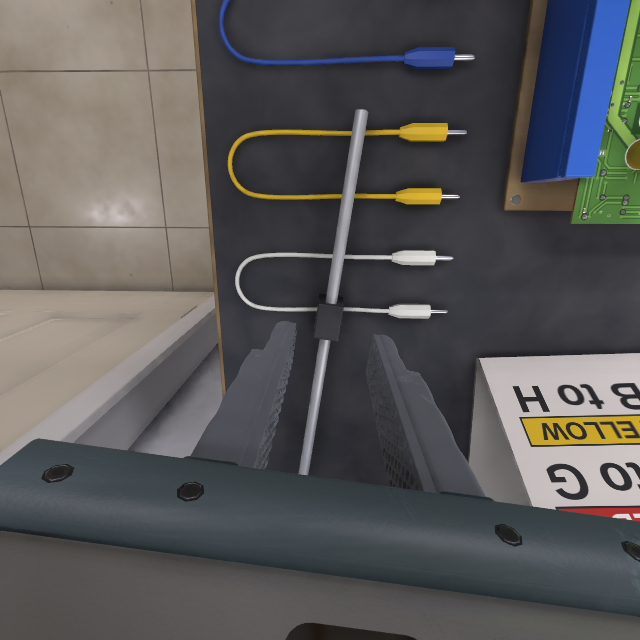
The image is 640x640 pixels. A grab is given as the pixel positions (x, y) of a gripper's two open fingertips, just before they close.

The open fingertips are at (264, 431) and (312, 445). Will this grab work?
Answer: No

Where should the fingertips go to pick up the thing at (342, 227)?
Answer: [[302, 309], [355, 315]]

